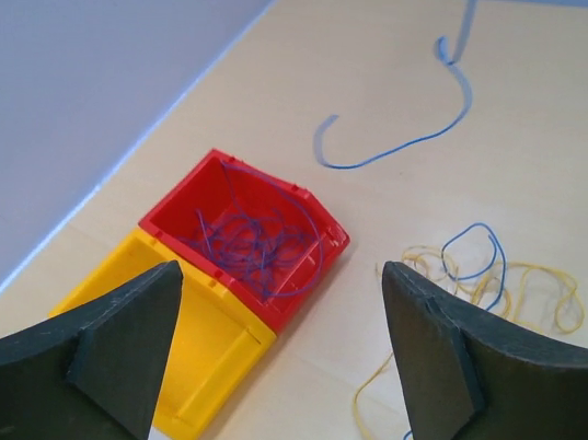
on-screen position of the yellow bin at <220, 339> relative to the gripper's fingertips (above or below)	Below.
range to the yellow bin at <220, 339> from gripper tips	30.7 centimeters.
